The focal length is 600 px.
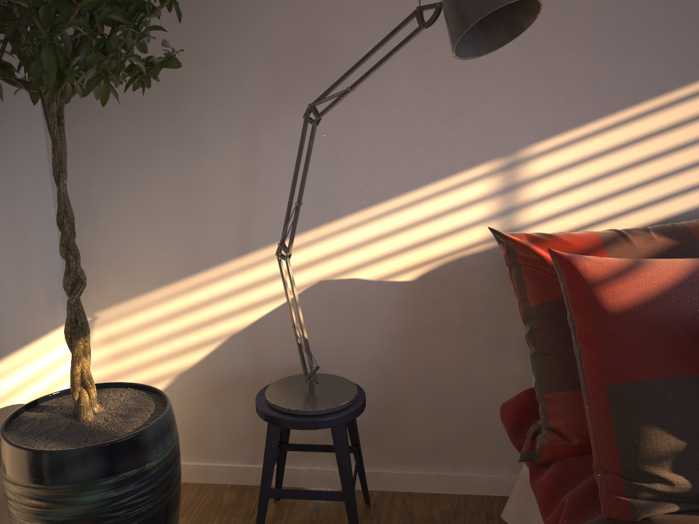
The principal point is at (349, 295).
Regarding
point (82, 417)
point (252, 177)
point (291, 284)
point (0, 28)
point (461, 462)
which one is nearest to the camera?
point (0, 28)

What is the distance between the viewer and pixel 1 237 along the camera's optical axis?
69.9 inches

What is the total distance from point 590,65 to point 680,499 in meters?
1.22

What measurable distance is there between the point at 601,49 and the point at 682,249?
0.64 meters

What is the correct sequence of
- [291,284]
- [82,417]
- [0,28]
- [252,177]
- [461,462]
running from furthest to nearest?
[461,462]
[252,177]
[291,284]
[82,417]
[0,28]

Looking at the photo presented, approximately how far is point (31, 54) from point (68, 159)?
0.79m

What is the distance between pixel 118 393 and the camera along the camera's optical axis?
1.74 meters

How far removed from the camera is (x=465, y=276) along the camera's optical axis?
6.48 feet

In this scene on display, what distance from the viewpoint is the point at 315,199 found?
6.42 feet

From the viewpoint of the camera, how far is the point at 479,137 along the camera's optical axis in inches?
73.3

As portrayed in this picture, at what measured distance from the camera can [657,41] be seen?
5.75 ft

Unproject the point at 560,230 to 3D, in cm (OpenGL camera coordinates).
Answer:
(67, 20, -191)

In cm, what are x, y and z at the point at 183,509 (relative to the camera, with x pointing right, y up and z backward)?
(-57, -74, -209)

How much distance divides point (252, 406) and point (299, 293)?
1.51 ft

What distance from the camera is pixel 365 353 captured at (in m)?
2.07

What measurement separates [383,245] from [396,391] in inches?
20.3

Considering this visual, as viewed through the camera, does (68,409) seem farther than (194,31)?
No

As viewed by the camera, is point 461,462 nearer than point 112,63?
No

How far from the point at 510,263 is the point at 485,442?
71 centimetres

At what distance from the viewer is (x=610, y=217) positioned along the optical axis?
1887 millimetres

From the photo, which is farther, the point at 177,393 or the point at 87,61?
the point at 177,393

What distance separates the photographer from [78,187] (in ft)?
6.61

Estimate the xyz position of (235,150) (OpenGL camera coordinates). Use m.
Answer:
(-0.36, 0.46, -1.94)
